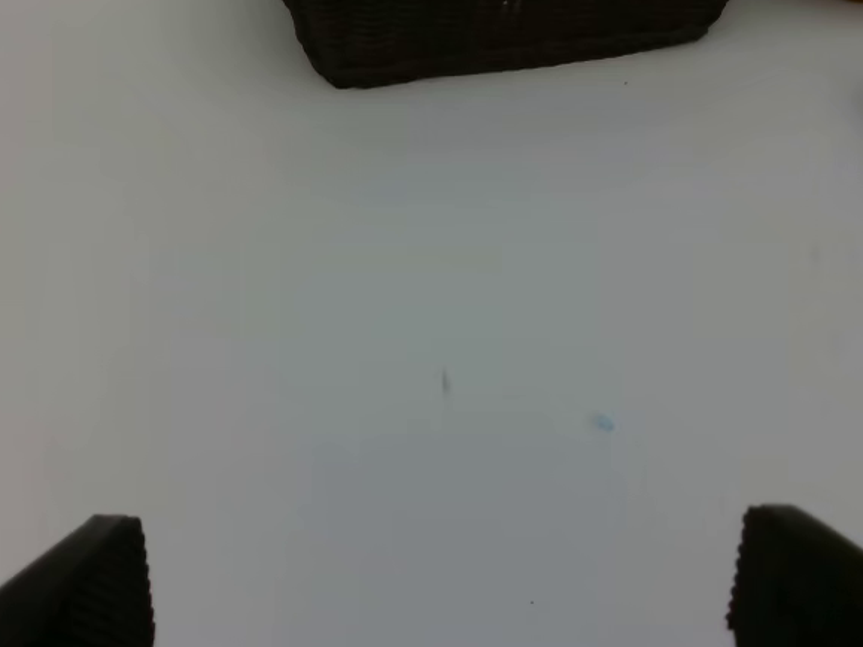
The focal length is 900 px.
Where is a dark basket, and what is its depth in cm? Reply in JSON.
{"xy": [379, 20], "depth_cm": 48.1}
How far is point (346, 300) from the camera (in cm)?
44.2
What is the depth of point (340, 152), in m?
0.501
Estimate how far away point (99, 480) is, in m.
0.386
